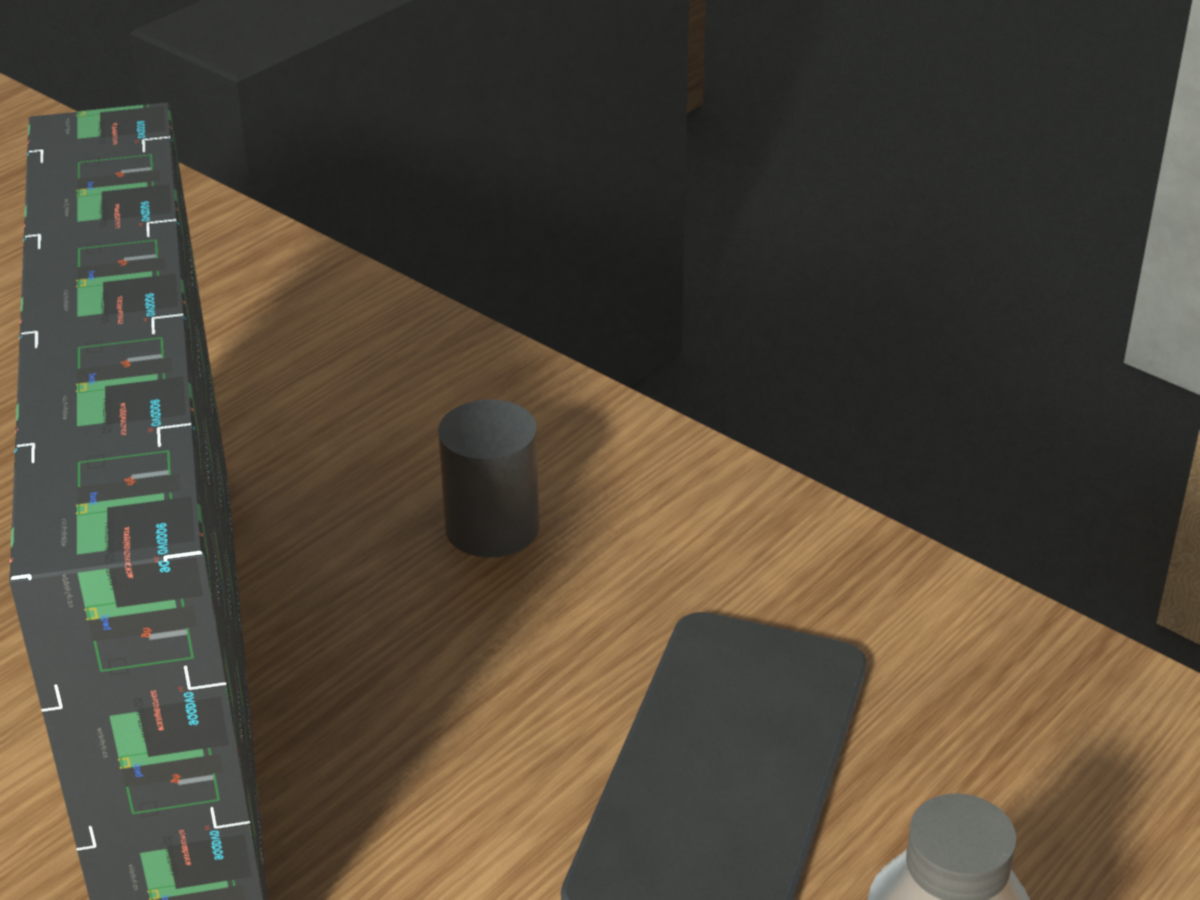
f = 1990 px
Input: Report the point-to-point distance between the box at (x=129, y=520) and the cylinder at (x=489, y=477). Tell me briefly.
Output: Around 25.8 cm, point to point.
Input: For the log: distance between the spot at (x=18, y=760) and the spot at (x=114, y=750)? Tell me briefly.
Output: I get 17.1 cm.
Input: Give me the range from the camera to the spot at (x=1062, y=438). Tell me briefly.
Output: Approximately 241.9 cm.
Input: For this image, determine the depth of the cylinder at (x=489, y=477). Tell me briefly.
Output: It's about 80.8 cm away.
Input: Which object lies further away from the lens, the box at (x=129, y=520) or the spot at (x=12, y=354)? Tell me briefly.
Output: The spot at (x=12, y=354) is more distant.
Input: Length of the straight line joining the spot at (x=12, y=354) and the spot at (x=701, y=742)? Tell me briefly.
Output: Best guess: 41.5 cm.
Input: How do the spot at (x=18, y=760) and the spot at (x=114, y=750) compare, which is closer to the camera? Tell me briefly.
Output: The spot at (x=114, y=750) is closer to the camera.
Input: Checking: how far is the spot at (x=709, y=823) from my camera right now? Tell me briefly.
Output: It's about 70.7 cm away.
